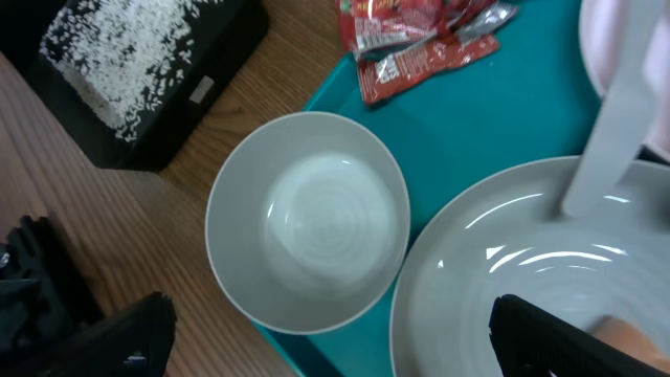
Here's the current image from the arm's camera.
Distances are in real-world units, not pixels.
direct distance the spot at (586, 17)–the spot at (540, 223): 114 mm
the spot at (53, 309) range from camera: 260 mm
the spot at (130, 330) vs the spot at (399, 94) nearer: the spot at (130, 330)
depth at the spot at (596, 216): 177 mm
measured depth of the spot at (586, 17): 181 mm
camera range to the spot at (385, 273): 190 mm
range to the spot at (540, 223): 185 mm
